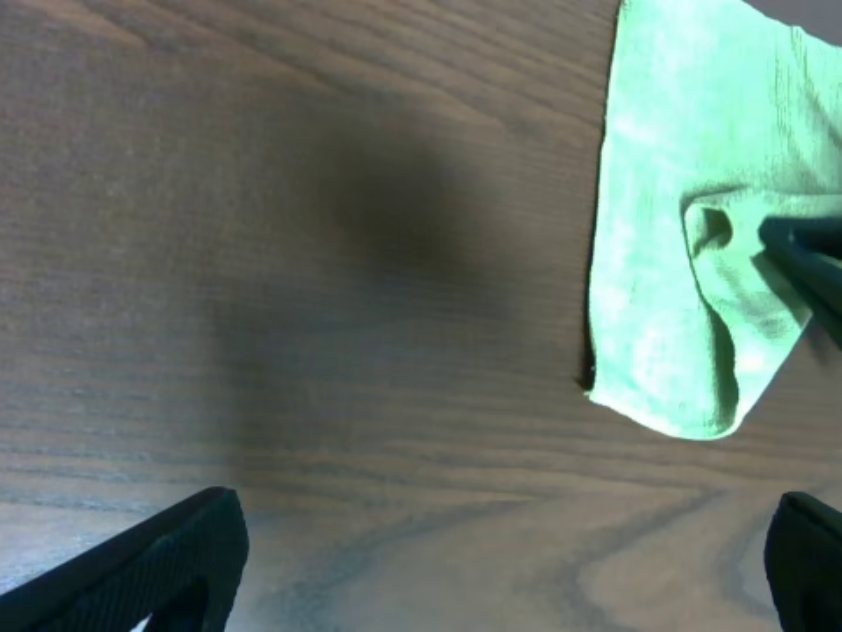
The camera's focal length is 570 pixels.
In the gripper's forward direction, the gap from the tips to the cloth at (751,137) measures 30.1cm.
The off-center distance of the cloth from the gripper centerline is 15.8cm to the right.
